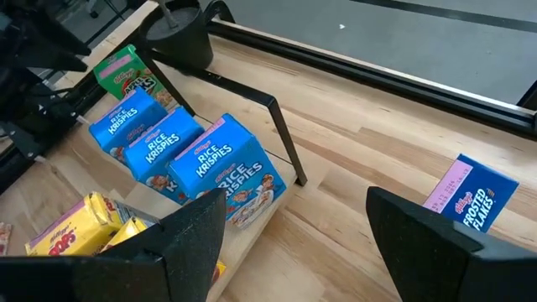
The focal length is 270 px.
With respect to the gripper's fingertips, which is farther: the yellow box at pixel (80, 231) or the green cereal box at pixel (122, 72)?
The green cereal box.

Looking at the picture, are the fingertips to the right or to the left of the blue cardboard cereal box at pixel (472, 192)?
Left.

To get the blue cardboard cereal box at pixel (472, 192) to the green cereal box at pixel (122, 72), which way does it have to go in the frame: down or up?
Up.

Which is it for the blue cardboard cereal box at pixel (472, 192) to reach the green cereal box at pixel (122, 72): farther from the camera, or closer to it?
Farther.

